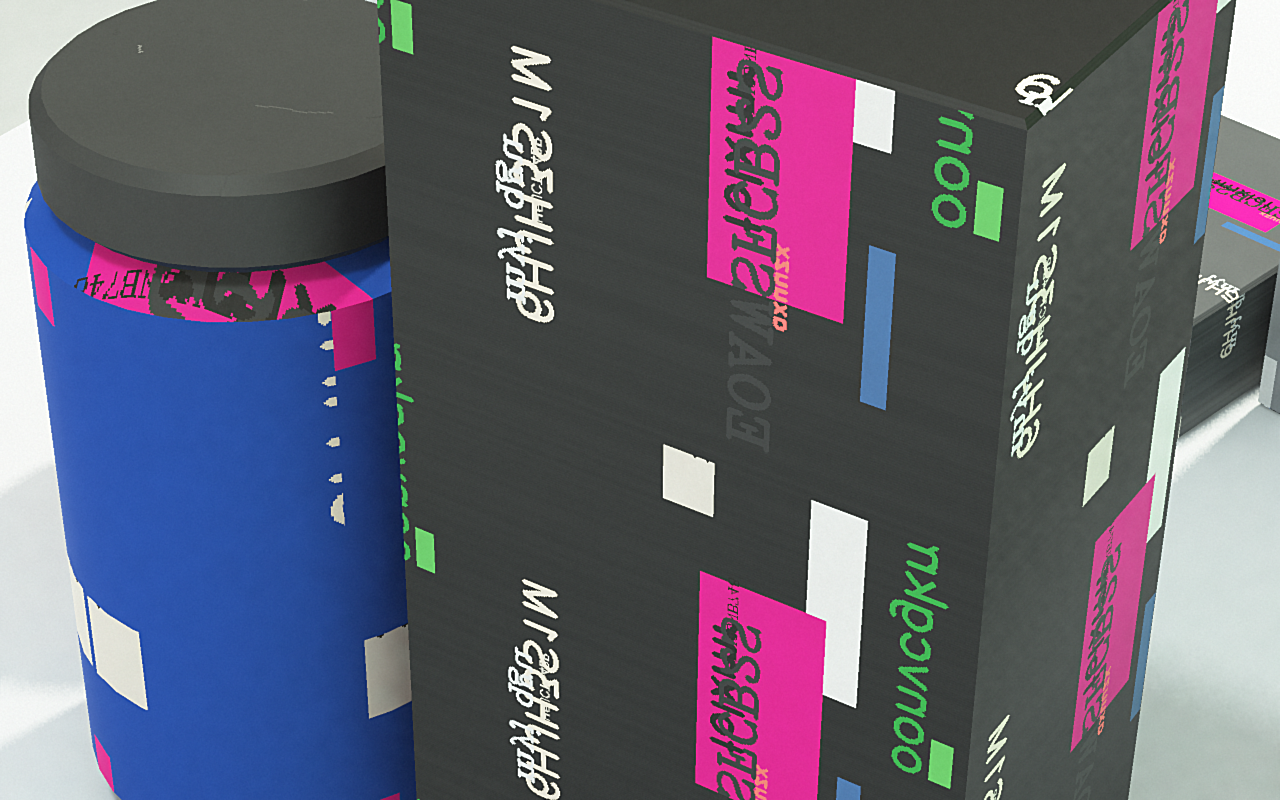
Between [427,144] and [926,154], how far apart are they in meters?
0.071

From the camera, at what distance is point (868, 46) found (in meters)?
0.319

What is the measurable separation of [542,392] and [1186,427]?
0.214m

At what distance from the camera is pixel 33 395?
0.556m

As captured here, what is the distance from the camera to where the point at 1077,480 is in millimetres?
357

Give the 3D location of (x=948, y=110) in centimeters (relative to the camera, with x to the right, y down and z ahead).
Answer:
(3.3, -3.1, 31.0)

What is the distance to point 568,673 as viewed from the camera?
0.389 metres

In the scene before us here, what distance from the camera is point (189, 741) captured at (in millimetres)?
432

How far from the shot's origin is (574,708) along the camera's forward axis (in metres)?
0.392

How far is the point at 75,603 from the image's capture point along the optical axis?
0.443 m

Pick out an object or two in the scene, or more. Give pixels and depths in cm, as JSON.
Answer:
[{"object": "jar", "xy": [226, 397], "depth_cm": 39.5}]

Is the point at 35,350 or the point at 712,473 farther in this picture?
the point at 35,350

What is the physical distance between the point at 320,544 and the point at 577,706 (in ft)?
0.153

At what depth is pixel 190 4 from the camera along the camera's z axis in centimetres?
42.2

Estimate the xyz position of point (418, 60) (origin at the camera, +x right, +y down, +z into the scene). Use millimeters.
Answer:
(-27, -41, 350)

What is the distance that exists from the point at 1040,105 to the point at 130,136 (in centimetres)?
13.8

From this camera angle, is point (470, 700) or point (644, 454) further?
point (470, 700)

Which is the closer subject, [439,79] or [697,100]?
[697,100]
